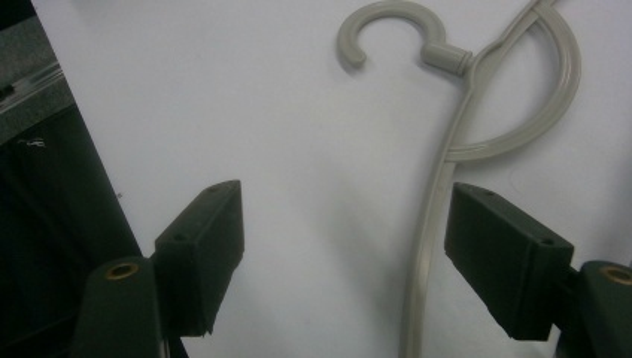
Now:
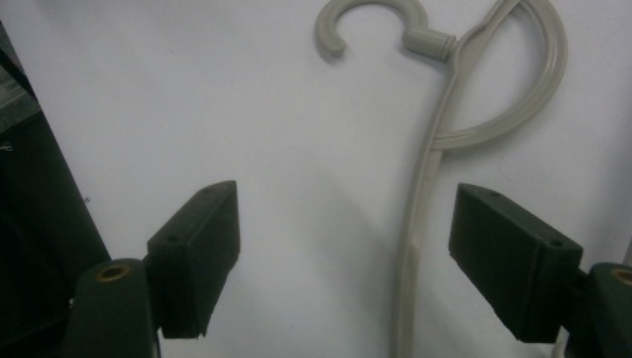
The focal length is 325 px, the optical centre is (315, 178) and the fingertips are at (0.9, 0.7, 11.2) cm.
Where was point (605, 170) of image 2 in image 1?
[613, 187]
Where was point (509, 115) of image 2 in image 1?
[521, 130]
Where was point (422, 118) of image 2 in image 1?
[437, 130]
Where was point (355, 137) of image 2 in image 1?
[372, 146]
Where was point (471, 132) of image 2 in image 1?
[484, 145]
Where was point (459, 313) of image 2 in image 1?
[466, 317]
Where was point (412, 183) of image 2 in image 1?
[425, 191]
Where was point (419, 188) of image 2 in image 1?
[432, 197]
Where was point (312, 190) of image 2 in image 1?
[328, 192]
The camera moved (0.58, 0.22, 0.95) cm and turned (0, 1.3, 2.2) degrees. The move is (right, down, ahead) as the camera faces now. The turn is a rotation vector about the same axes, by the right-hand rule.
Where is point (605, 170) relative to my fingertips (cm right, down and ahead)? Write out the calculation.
In image 1: (613, 187)
Lens distortion: small
Corrected for the turn = (613, 187) rotated by (0, -1.3, -2.2) degrees = (600, 176)
Parallax in y = 176 − 170 = 6 px, too small to triangulate
Depth by eye ≈ 14.8 cm
Right of the camera ≈ 13.4 cm
Down from the camera ≈ -0.4 cm
Offset = (right, down, depth) − fingertips = (13.4, -0.4, 14.8) − (0.9, 0.7, 11.2) = (12.5, -1.1, 3.6) cm
If I closed now, would that point be between the fingertips? no
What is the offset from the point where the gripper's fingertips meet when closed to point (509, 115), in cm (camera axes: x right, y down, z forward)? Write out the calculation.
In image 1: (521, 130)
Lens distortion: small
Corrected for the turn = (521, 130) rotated by (0, -1.3, -2.2) degrees = (509, 123)
Parallax in y = 123 − 115 = 8 px, too small to triangulate
Depth by eye ≈ 15.6 cm
Right of the camera = (x − centre x) × depth / focal length = (509 − 315) × 15.6 / 325 = 9.3 cm
Down from the camera = (y − centre y) × depth / focal length = (115 − 178) × 15.6 / 325 = -3.0 cm
Offset = (right, down, depth) − fingertips = (9.3, -3.0, 15.6) − (0.9, 0.7, 11.2) = (8.4, -3.7, 4.4) cm
If I closed now, would that point be between the fingertips? no
